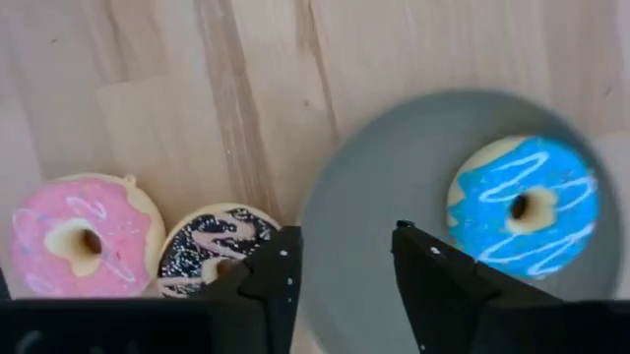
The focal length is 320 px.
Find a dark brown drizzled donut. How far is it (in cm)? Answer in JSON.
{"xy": [213, 245], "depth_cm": 17.8}
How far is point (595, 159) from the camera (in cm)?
20.3
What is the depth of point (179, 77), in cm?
19.5
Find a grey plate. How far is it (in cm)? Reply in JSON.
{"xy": [395, 197], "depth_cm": 20.3}
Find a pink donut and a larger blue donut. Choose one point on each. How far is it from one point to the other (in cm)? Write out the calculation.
Pink donut: at (73, 236), depth ≈ 18.0 cm
Larger blue donut: at (521, 201), depth ≈ 19.2 cm
Offset in the image plane ≈ 26.4 cm
Depth offset = 19.2 − 18.0 = 1.2 cm
Straight-line distance = √(offset in the image plane² + depth offset²) = √(26.4² + 1.2²) = 26.4 cm
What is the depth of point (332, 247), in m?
0.199
